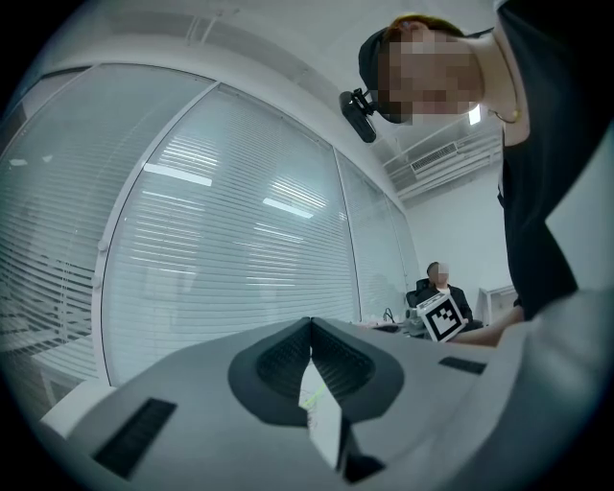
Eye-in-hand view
<question>From this vantage point, how far off is the spot at <179, 250>?</question>
<answer>34.3 centimetres.</answer>
<question>Which is closer to where the photo was taken from, the spot at <282, 184> or the spot at <290, 139>?</question>
<answer>The spot at <282, 184>.</answer>
<question>If I drew a straight line from the spot at <403, 232> to the spot at <290, 139>, how long would it be?</question>
<answer>203.0 centimetres.</answer>
<question>Estimate the distance from the camera to the spot at <378, 227>.</question>
<answer>131.1 centimetres.</answer>
<question>Tell me which of the spot at <339, 189> and the spot at <403, 232> sits nearer to the lens.</question>
<answer>The spot at <339, 189>.</answer>
<question>Give the depth of the spot at <288, 257> relative to the camera.</question>
<answer>59.4 centimetres.</answer>
